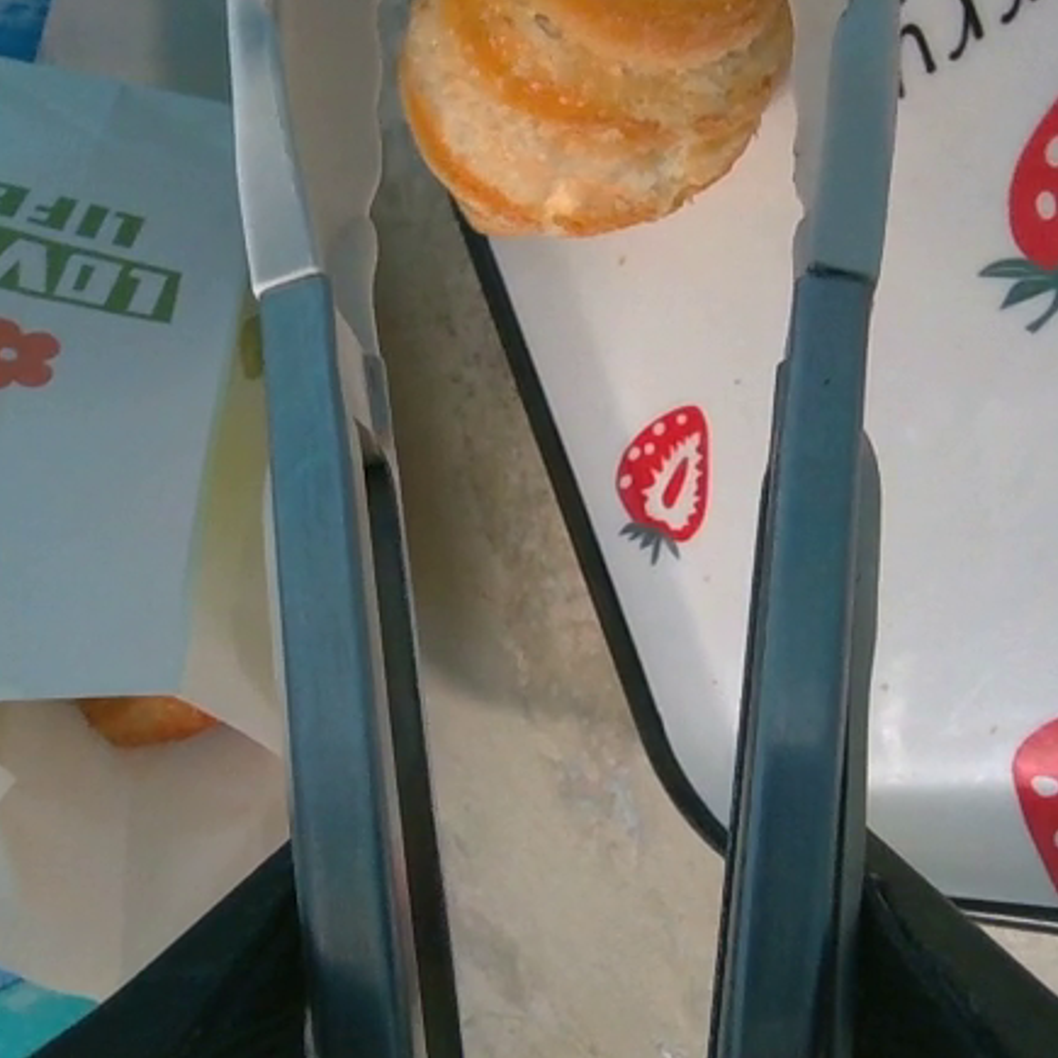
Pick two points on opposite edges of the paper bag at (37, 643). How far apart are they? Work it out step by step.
Real size ≈ 31.3 cm
Endpoints: (37, 66), (37, 981)
Size in the image = 981 - 66 = 915 px
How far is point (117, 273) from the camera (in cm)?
27.9
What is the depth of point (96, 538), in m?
0.23
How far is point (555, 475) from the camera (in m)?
0.27
